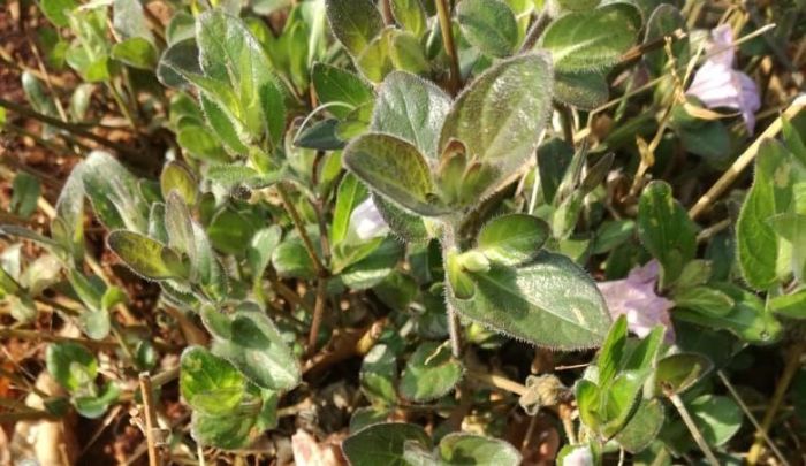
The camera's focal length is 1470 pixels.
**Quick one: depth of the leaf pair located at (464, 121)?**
0.309 m

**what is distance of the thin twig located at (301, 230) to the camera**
0.381 m

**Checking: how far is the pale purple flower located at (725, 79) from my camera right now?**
0.421 m

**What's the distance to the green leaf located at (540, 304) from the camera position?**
0.329 m

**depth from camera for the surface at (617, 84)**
0.449 m

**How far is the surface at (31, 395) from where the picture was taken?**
0.454 m

